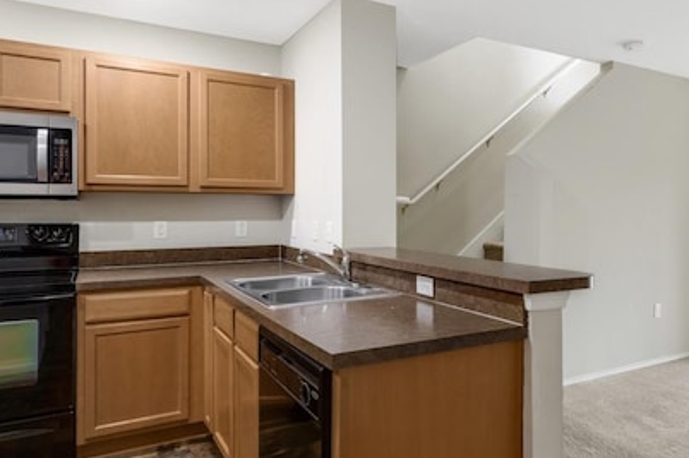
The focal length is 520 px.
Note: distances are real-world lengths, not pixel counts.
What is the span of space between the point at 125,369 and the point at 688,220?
14.7ft

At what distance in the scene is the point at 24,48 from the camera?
9.66ft

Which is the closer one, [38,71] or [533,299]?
[533,299]

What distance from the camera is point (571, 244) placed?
381cm

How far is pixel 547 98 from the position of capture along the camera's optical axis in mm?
4844

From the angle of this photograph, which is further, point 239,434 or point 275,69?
point 275,69

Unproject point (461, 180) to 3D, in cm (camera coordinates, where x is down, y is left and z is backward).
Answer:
(-46, -113, -486)

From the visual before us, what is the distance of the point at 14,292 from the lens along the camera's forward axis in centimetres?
269

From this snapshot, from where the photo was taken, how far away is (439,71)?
4658 mm

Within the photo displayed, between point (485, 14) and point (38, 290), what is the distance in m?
2.78

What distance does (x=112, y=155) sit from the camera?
3146 mm

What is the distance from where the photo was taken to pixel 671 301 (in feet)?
14.1

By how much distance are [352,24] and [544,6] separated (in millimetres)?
1115

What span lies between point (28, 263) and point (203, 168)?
1.05 meters

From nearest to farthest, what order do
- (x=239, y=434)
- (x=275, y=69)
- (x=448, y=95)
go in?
(x=239, y=434) < (x=275, y=69) < (x=448, y=95)

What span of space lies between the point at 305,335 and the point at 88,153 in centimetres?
208

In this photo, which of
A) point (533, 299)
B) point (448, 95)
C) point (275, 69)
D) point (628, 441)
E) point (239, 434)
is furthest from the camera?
point (448, 95)

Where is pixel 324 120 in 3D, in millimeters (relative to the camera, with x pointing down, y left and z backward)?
(-620, 99, -3005)

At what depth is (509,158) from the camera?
3.75 meters

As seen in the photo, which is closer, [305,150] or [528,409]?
[528,409]

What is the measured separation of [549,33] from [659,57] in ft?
3.79

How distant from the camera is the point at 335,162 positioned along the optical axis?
114 inches

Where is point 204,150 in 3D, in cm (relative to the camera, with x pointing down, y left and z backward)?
(-49, 83, -331)
